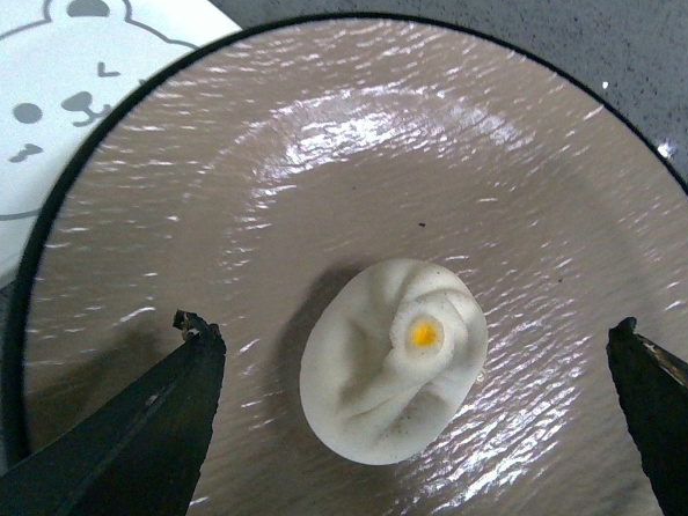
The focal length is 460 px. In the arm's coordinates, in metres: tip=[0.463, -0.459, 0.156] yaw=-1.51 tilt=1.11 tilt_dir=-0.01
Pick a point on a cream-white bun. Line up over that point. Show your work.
Cream-white bun: at (394, 360)
Where the gripper would land: (399, 357)
Offset right in the image ≈ -0.001 m
Offset up in the image ≈ 0.000 m
Image right, in the arm's axes = (cos(yaw), sin(yaw)) = (cos(-1.51), sin(-1.51)) = (0.061, -0.998)
Image up, in the arm's axes = (-sin(yaw), cos(yaw)) = (0.998, 0.061)
Move = offset right × image right + offset up × image up = -0.001 × (0.061, -0.998) + 0.000 × (0.998, 0.061) = (0.000, 0.001) m
Target = tip + move = (0.463, -0.459) + (0.000, 0.001) = (0.463, -0.458) m
Distance to move = √(0.000² + 0.001²) = 0.001 m
Lined up to begin with (within 0.02 m)? 0.001 < 0.02, so yes
